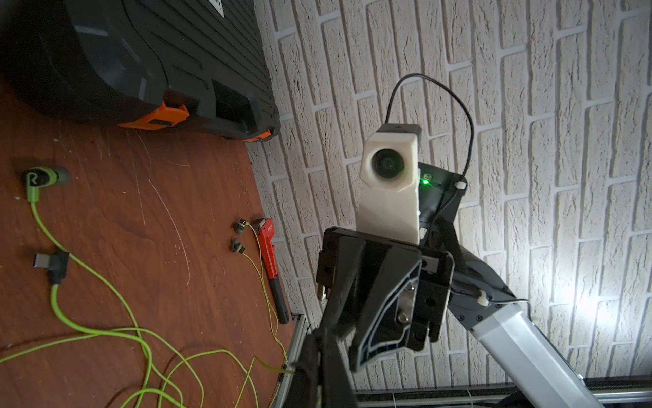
Relative to the camera, the black case at pixel (141,53) sits at a depth of 16.2 cm.
A string stretched from the spot at (124,257) to the black case at pixel (141,53) would measure 15.6 cm.
The camera depth at the spot at (454,133) is 48.2 cm.
